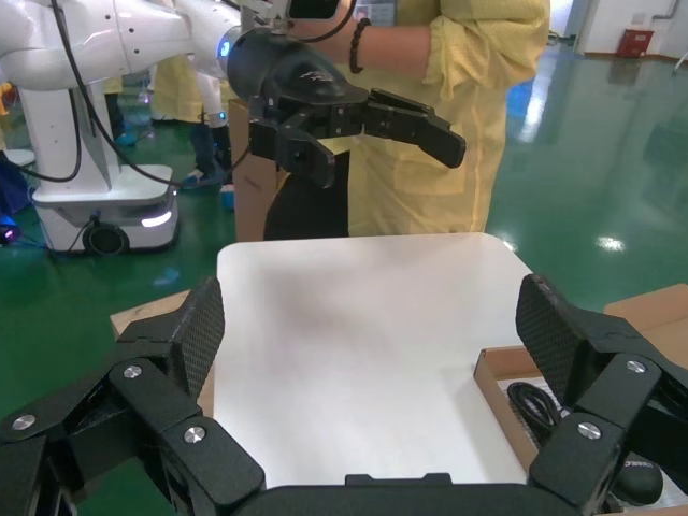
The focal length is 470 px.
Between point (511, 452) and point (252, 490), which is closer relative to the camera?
point (252, 490)

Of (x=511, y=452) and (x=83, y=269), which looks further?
(x=83, y=269)

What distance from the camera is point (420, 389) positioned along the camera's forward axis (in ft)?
2.089

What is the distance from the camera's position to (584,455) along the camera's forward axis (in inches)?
2.95

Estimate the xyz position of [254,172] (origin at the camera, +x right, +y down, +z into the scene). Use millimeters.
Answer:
(-285, -271, 1493)

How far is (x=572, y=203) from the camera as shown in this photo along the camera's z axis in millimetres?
3099

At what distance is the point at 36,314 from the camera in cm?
190.3

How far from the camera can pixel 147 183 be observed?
7.700ft

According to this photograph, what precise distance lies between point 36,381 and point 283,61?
5.558 feet

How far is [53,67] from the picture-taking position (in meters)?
0.549

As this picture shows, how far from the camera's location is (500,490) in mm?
67

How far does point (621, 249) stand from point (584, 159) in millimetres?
1405

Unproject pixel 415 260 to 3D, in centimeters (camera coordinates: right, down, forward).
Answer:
(13.8, 0.5, 90.5)

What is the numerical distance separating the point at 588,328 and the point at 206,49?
1.825 ft

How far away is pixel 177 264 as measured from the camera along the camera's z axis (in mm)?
2231

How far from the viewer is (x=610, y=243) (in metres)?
2.679

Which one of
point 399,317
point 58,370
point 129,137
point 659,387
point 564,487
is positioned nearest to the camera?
point 564,487

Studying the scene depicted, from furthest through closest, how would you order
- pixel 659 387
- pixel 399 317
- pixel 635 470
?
pixel 399 317 > pixel 635 470 > pixel 659 387

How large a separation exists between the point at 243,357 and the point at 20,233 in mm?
2350

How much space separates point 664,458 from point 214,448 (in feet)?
0.297

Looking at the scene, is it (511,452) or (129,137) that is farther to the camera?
(129,137)

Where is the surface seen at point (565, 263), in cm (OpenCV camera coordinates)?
(118.7, 3.2, 249.6)

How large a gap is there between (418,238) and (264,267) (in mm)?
324
